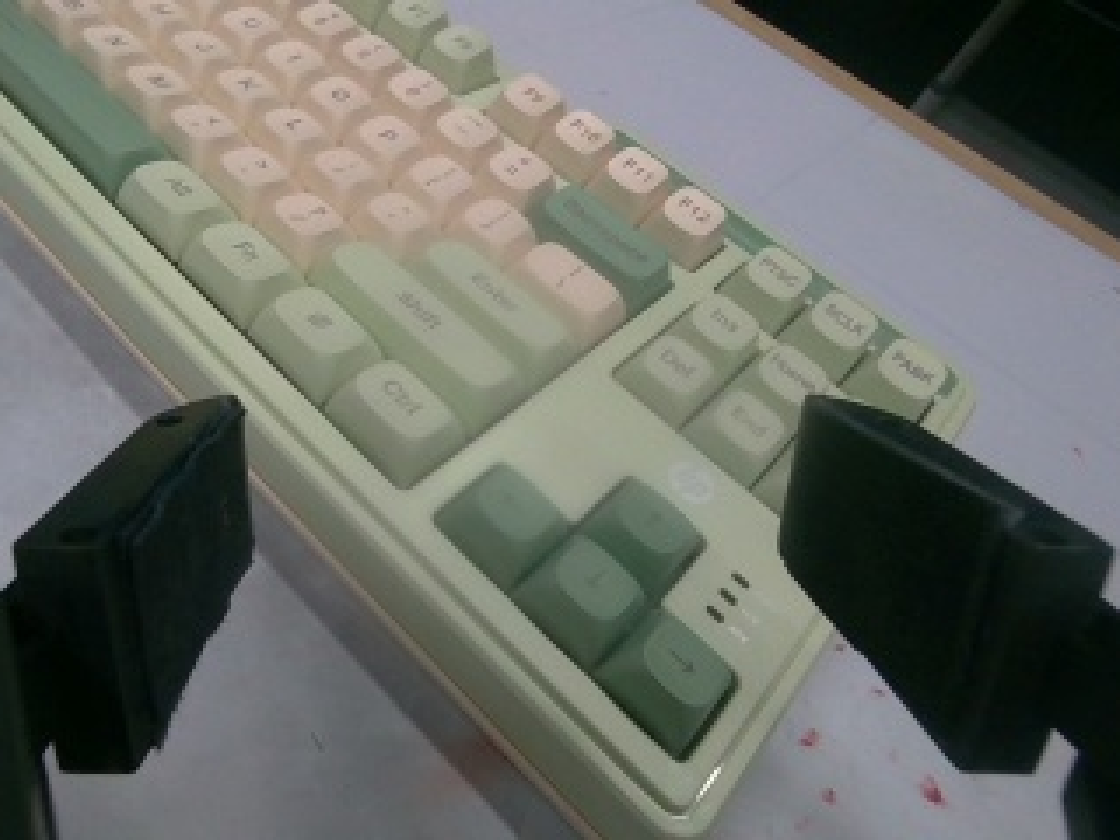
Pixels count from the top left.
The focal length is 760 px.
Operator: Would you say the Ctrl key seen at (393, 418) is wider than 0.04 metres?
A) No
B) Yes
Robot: A
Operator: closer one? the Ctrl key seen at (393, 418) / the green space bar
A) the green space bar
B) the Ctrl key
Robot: B
